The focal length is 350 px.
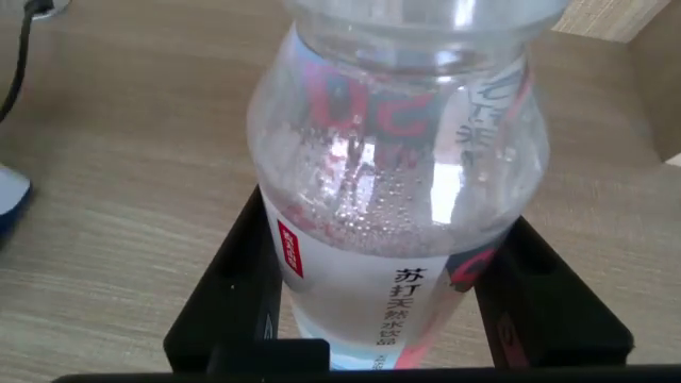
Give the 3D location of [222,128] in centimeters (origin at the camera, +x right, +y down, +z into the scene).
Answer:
(-9.6, -5.2, 28.9)

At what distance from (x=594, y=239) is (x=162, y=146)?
1.136ft

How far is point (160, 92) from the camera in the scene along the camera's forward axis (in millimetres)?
299

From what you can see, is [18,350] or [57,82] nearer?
[18,350]

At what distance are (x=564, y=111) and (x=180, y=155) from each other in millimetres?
340

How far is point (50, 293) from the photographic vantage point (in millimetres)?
221

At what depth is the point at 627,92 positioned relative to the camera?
32.4 centimetres

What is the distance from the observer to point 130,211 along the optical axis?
0.829ft

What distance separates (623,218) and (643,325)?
3.15 inches

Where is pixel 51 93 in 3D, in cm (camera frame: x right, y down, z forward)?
(-24.6, -8.3, 29.3)

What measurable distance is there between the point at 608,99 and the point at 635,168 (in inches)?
2.94

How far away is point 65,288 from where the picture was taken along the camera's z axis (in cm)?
22.3

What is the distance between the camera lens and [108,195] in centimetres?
25.6

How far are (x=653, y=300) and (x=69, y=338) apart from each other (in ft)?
1.287

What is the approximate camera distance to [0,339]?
0.683 feet

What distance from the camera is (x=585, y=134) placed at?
30.1 cm

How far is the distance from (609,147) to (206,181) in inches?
13.47

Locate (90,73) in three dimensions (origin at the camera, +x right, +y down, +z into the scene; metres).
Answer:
(-0.219, -0.103, 0.303)

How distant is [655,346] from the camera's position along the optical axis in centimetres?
22.5

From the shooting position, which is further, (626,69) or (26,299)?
(626,69)
